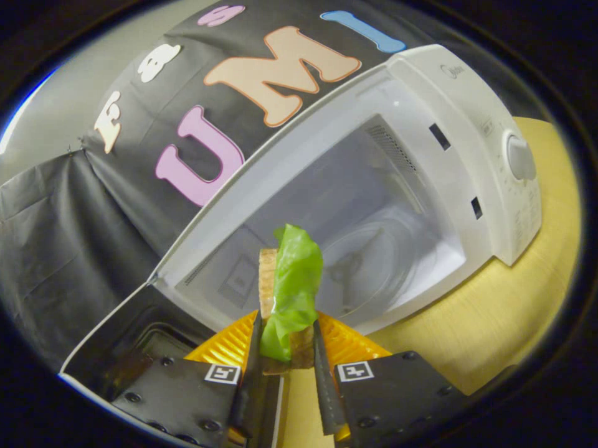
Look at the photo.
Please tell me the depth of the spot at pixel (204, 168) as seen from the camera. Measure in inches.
About 20.3 inches from the camera.
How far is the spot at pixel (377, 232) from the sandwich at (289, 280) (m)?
~0.240 metres
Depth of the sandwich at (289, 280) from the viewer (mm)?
The sandwich at (289, 280) sits about 109 millimetres away.
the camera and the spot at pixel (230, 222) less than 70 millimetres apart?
no
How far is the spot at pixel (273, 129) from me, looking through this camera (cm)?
It's roughly 45.3 centimetres from the lens.
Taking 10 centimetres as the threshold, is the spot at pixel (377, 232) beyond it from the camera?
yes
